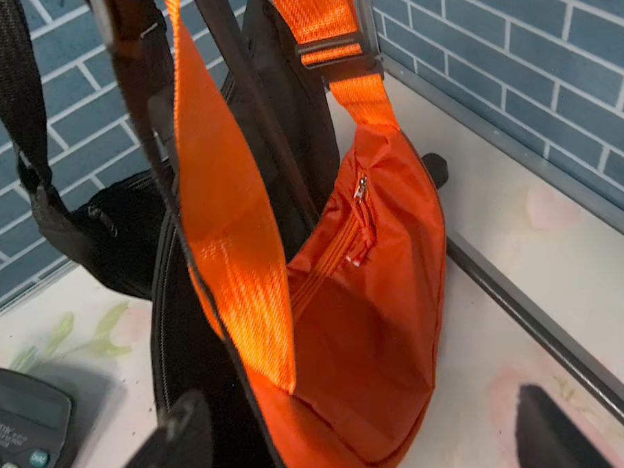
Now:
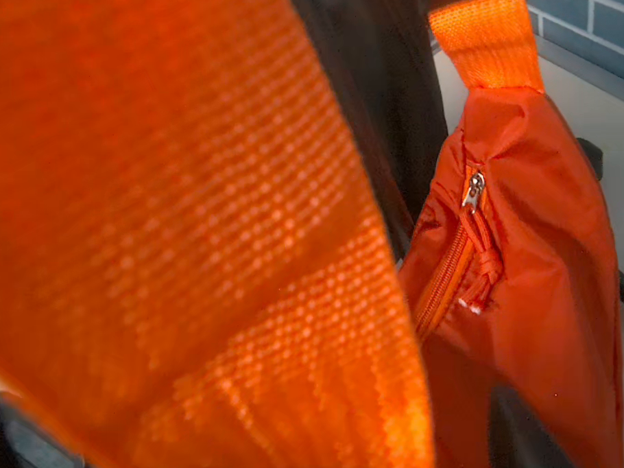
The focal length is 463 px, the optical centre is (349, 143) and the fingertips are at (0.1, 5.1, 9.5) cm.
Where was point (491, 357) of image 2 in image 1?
[363, 292]
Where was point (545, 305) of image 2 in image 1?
[397, 260]
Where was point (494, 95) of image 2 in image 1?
[372, 128]
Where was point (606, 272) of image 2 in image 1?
[436, 240]
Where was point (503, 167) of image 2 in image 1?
[376, 174]
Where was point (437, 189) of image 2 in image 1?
[338, 186]
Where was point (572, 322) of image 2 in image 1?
[411, 270]
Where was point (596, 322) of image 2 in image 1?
[427, 270]
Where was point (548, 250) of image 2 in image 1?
[400, 226]
